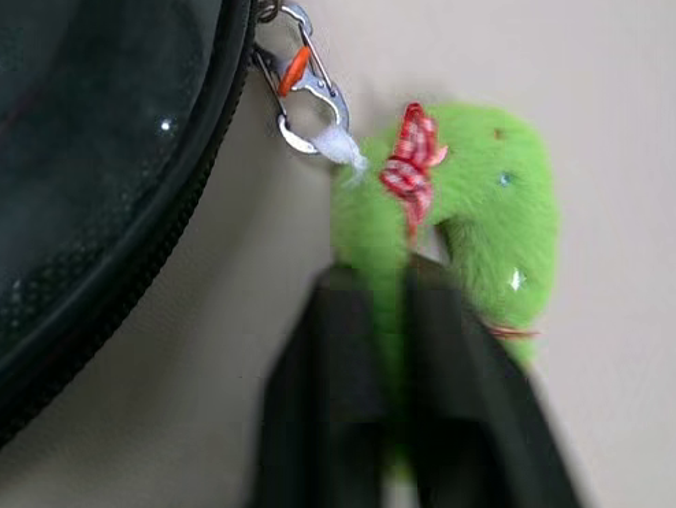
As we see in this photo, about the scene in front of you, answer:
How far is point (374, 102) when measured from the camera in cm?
12.0

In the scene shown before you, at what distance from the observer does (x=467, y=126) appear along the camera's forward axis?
109 mm

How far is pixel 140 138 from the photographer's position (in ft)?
0.246

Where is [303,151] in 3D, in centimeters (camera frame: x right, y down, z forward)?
(-0.7, -2.1, 10.9)

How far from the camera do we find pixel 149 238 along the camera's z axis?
0.070 metres

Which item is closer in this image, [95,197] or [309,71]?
[95,197]

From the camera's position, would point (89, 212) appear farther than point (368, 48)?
No

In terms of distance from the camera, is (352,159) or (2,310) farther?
(352,159)

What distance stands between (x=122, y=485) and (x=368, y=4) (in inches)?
4.39

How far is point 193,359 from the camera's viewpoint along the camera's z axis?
3.27 inches

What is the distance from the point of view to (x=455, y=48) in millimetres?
137

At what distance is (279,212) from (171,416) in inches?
1.68

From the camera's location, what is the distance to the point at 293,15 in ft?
0.365

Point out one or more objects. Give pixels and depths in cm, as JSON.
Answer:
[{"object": "fuzzy green zipper tag", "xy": [475, 217], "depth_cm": 10.8}, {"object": "small metal clip", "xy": [303, 86], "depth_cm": 11.0}]

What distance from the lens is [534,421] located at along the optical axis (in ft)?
0.219

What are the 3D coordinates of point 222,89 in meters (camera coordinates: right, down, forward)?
(-0.018, -0.025, 0.080)

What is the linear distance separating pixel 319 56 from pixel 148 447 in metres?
0.082
